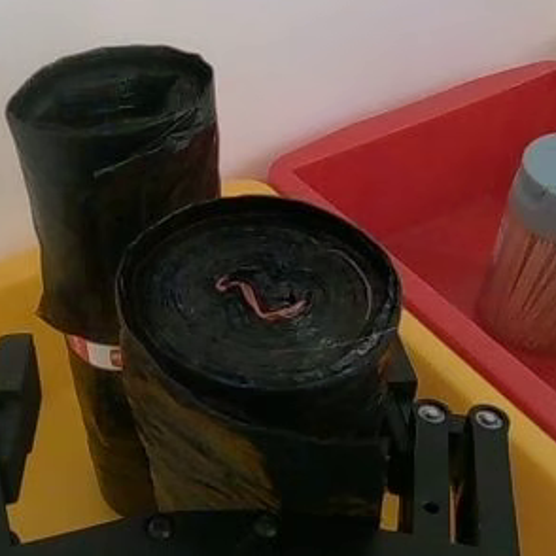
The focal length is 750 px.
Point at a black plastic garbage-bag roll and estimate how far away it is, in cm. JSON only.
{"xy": [258, 301], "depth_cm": 11.8}
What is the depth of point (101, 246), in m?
0.172
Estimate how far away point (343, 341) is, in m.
0.112
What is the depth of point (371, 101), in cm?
34.5
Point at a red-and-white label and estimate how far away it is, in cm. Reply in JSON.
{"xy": [97, 354], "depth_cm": 20.4}
